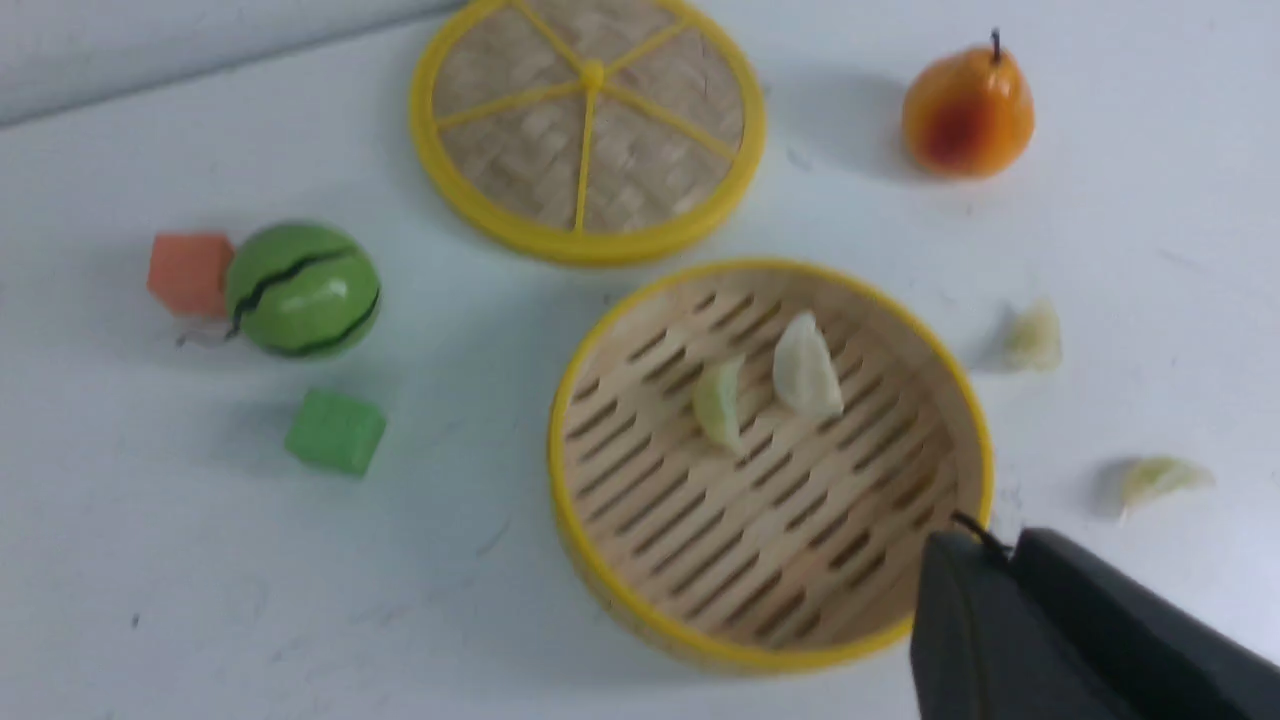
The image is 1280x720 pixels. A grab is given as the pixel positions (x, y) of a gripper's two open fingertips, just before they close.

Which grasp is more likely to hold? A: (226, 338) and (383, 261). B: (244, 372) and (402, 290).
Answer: A

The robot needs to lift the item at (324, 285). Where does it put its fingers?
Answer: [[222, 333], [383, 260]]

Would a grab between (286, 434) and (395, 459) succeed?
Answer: Yes

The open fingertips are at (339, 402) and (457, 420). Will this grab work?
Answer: No

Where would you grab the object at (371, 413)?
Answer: [[266, 480], [417, 408]]

